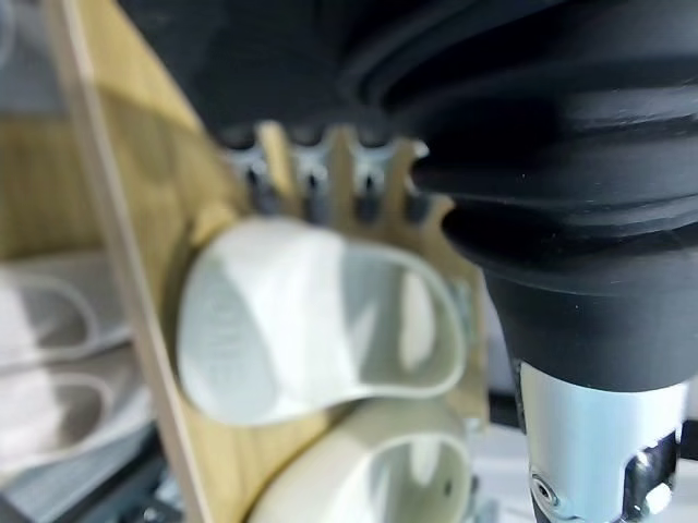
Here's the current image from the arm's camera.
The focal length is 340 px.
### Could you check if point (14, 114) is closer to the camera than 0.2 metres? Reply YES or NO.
NO

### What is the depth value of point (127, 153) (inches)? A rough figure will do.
6 inches

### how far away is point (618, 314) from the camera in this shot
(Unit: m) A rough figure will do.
0.07 metres

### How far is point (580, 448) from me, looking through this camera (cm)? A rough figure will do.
9 centimetres

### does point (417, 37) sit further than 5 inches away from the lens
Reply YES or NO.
NO

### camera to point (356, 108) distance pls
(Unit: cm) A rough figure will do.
8 centimetres

